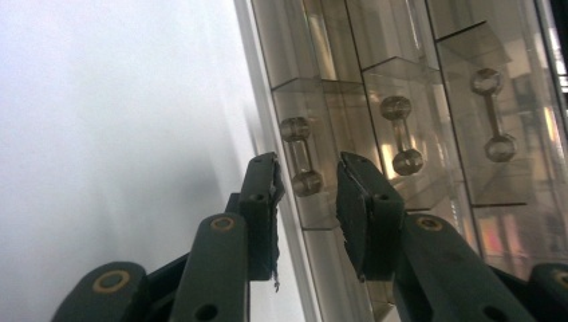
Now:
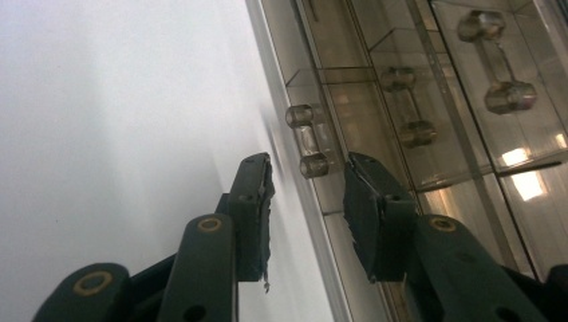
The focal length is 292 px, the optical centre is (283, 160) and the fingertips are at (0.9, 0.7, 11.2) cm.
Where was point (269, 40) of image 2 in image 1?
[254, 34]
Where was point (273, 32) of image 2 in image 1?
[261, 27]
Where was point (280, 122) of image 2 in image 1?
[264, 130]
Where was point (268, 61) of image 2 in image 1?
[252, 57]
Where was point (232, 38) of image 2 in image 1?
[216, 23]
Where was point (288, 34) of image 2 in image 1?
[276, 32]
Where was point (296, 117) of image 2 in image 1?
[296, 130]
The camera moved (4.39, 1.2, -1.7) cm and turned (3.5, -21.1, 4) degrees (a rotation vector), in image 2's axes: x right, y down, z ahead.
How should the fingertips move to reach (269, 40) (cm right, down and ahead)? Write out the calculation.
Match in image 1: (254, 34)
Lens distortion: small
Without the rotation = (254, 34) rotated by (-3.5, 21.1, -4) degrees = (355, 50)
Shift in x = 355 - 269 = 86 px
Pixels from centre = 355 - 283 = 72 px
Depth = (focal length × move right - pixels from centre × move ahead) / shift = (292 × 4.39 - 72 × (-1.7)) / 86 = (1281.88 - (-122.4)) / 86 = 1404.28 / 86 = 16.3 cm
Right of the camera = (x - centre x) × depth / focal length = (269 - 283) × 16.3 / 292 = -0.8 cm
Down from the camera = (y - centre y) × depth / focal length = (40 - 160) × 16.3 / 292 = -6.7 cm
From the fingertips = (right, down, depth) - fingertips = (-0.8, -6.7, 16.3) - (0.9, 0.7, 11.2) = (-1.7, -7.4, 5.1) cm
Would closing now pinch that exact spot? no
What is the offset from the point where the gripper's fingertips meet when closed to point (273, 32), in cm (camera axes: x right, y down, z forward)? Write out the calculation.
Match in image 1: (261, 27)
Lens distortion: small
Without the rotation = (261, 27) rotated by (-3.5, 21.1, -4) degrees = (361, 42)
Shift in x = 361 - 273 = 88 px
Pixels from centre = 361 - 283 = 78 px
Depth = (focal length × move right - pixels from centre × move ahead) / shift = (292 × 4.39 - 78 × (-1.7)) / 88 = (1281.88 - (-132.6)) / 88 = 1414.48 / 88 = 16.1 cm
Right of the camera = (x - centre x) × depth / focal length = (273 - 283) × 16.1 / 292 = -0.6 cm
Down from the camera = (y - centre y) × depth / focal length = (32 - 160) × 16.1 / 292 = -7.1 cm
From the fingertips = (right, down, depth) - fingertips = (-0.6, -7.1, 16.1) - (0.9, 0.7, 11.2) = (-1.5, -7.8, 4.9) cm
Would closing now pinch that exact spot? no
